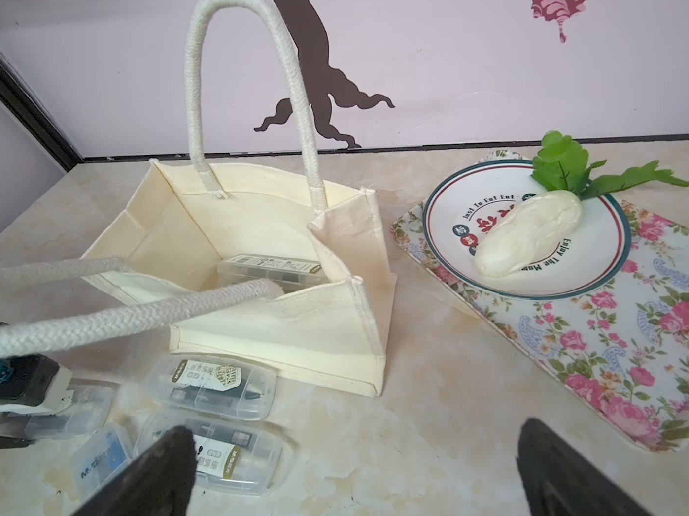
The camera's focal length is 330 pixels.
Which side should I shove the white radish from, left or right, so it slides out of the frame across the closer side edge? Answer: left
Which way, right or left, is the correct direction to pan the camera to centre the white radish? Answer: right
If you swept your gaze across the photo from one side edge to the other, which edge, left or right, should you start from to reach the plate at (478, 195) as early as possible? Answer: right
